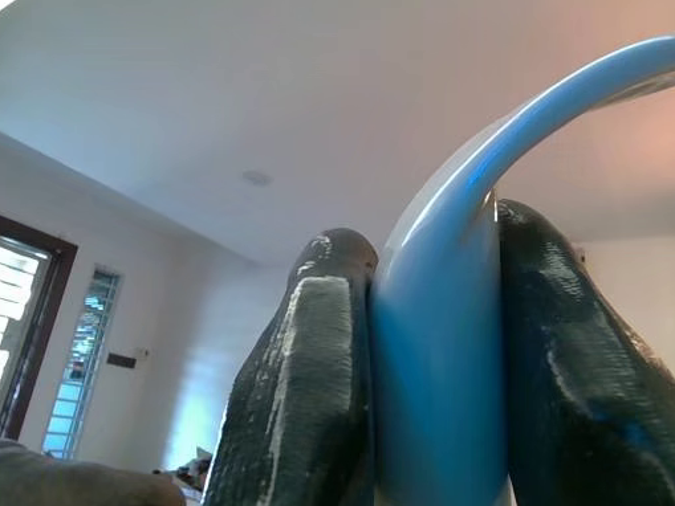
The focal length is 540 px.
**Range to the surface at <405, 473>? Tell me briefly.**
Roughly 74mm from the viewpoint.

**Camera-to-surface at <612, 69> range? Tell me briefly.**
It's roughly 71mm from the lens.

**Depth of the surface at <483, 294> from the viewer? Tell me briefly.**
Looks like 71mm.

